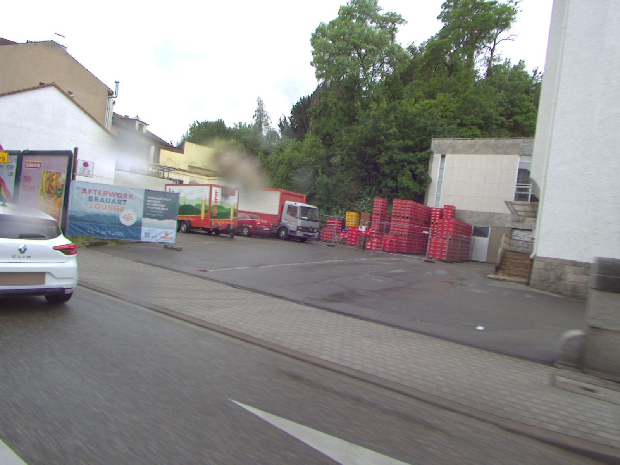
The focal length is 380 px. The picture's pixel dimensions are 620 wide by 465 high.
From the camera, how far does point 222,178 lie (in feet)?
167

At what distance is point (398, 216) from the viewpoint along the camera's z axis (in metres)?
32.4

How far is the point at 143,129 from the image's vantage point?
62770 millimetres

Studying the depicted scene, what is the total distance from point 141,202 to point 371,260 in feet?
35.9

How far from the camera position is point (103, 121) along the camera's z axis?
41323 mm

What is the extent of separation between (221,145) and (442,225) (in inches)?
1656

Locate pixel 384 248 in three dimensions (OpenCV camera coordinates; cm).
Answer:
(552, 118, 2787)

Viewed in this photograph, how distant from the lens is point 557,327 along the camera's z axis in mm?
7796

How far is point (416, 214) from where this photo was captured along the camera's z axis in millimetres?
32537

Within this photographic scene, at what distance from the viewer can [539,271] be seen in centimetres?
1419

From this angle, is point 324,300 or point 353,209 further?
point 353,209

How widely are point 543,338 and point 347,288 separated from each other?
4.72 m

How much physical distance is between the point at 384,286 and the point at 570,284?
705 cm

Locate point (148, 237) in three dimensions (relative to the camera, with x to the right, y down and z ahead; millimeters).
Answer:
(-5741, 186, 13921)

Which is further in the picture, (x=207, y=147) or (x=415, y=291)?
(x=207, y=147)

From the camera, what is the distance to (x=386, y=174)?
39247 millimetres

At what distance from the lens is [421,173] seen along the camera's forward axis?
3629 cm

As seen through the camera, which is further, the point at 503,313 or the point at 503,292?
the point at 503,292

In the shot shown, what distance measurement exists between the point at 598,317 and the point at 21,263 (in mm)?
7706

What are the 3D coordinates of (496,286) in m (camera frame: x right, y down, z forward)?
(6.77, 1.89, 13.57)

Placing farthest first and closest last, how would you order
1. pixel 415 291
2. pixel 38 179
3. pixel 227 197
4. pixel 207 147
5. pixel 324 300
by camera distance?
pixel 207 147, pixel 227 197, pixel 38 179, pixel 415 291, pixel 324 300

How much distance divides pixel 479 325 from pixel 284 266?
287 inches

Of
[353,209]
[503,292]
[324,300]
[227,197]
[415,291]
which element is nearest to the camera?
[324,300]
